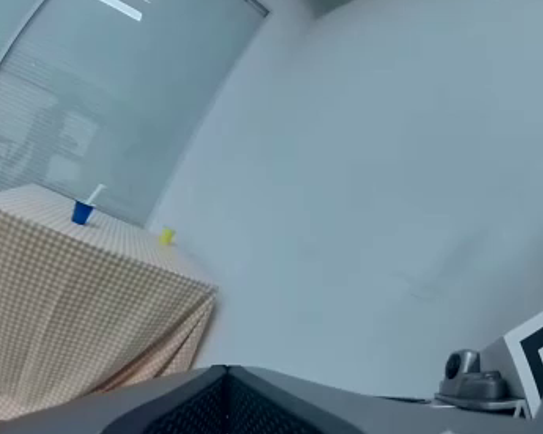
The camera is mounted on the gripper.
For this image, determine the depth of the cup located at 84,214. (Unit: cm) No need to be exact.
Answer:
Approx. 63 centimeters
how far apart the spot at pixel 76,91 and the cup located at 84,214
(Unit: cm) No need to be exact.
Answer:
Approx. 75 centimeters
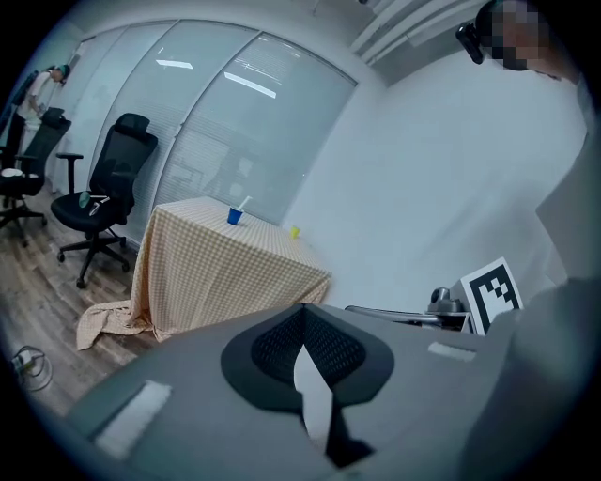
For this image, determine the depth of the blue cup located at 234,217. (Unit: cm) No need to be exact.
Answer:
Approx. 62 centimeters
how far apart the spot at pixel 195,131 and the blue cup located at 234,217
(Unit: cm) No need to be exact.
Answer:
Approx. 89 centimeters
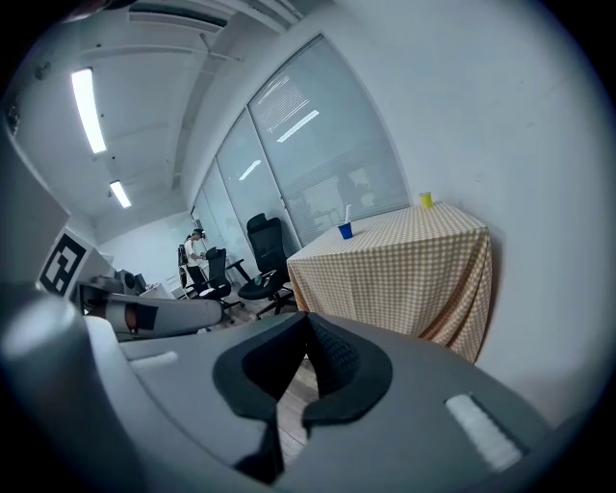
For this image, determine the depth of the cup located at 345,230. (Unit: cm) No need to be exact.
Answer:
Approx. 67 centimeters
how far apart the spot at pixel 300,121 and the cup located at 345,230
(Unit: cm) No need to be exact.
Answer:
Approx. 107 centimeters
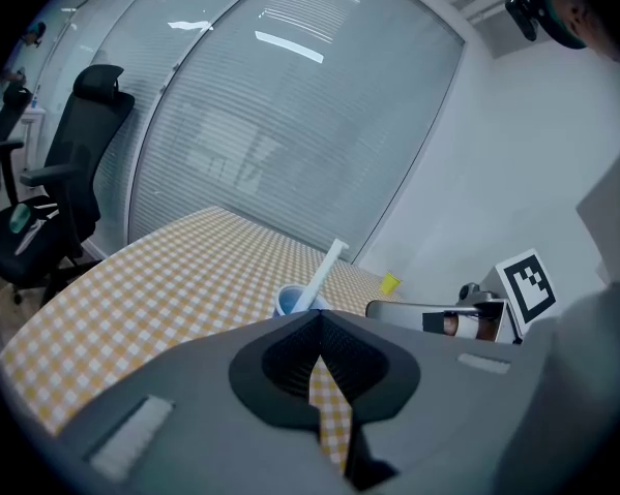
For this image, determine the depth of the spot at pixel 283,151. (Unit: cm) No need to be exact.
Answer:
Approx. 50 centimeters
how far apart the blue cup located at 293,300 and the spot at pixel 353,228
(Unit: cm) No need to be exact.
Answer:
Approx. 50 centimeters
